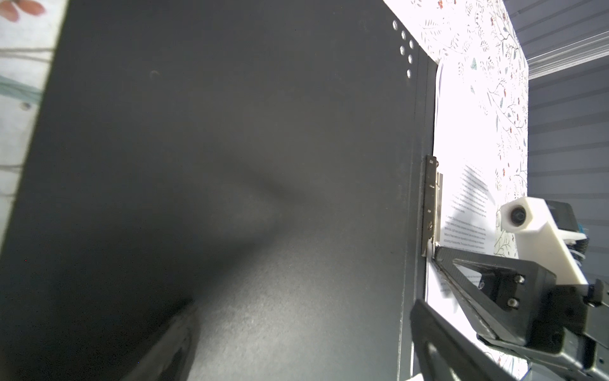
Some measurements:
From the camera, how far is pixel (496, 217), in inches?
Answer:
approx. 15.0in
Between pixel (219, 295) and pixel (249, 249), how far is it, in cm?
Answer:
approx. 2.3cm
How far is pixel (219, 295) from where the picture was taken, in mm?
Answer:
approx. 102mm
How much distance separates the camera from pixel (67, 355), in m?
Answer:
approx. 0.072m
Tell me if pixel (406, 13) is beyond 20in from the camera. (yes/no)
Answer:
no
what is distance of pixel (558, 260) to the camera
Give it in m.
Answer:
approx. 0.193m
